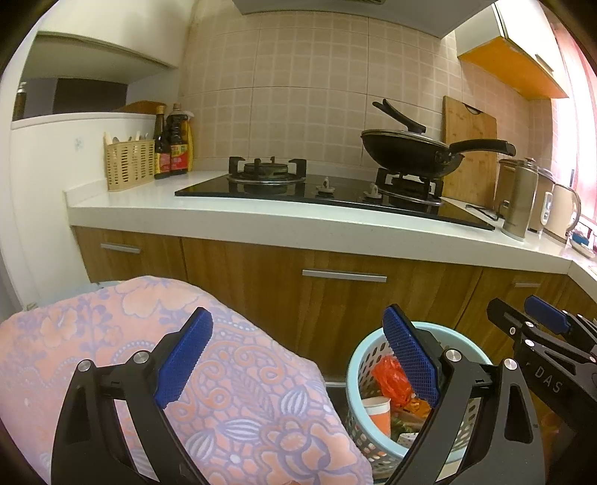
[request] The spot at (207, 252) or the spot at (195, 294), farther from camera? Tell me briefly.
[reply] The spot at (207, 252), by depth.
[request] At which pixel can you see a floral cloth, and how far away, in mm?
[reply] (231, 391), 184 millimetres
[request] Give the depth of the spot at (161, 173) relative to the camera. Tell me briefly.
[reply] The spot at (161, 173) sits about 680 millimetres away.
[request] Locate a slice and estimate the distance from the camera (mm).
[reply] This photo doesn't show any slice.
